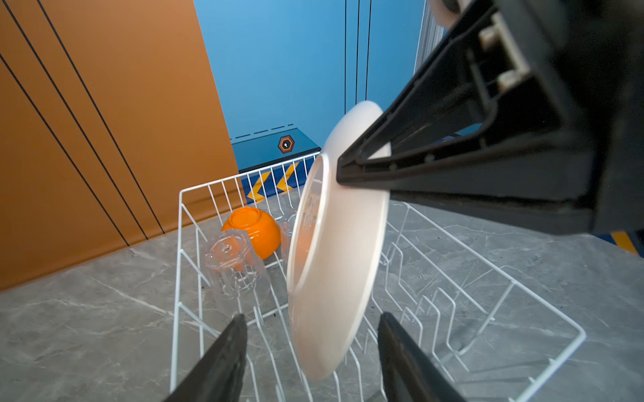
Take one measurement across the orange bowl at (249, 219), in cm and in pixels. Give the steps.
True size: about 10.1 cm
Edges: (232, 213), (278, 245)
Apparent size = sqrt((278 - 232)^2 + (245 - 213)^2) = 56 px
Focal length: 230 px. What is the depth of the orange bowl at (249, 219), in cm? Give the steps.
Distance = focal length * true size / apparent size = 230 * 10.1 / 56 = 41.5 cm
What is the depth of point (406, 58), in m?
0.657
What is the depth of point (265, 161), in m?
0.589
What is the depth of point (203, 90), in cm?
45.6
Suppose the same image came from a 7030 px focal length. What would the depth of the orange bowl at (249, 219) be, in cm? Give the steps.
Distance = focal length * true size / apparent size = 7030 * 10.1 / 56 = 1267.9 cm
